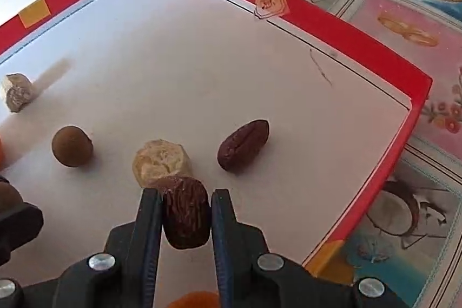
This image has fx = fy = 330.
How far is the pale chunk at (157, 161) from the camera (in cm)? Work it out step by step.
Physical size ≈ 2.6 cm
Edge pixels: (132, 168), (187, 153)
Apparent size = √((187 − 132)² + (168 − 153)²) = 57 px
Depth = focal length × physical size / apparent size = 330 × 2.6 / 57 = 15.1 cm
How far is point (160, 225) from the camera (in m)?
0.101
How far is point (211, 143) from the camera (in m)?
0.173
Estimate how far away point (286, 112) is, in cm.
17.9
